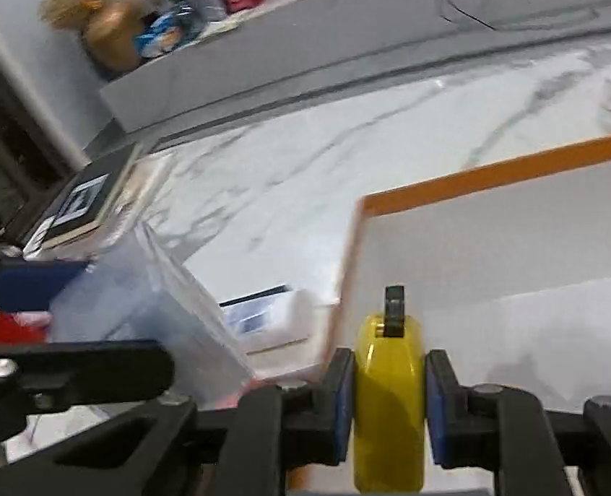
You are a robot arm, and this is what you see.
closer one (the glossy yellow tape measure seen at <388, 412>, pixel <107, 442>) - Pixel <107, 442>.
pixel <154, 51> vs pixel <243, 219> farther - Pixel <154, 51>.
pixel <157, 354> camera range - 5.8 inches.
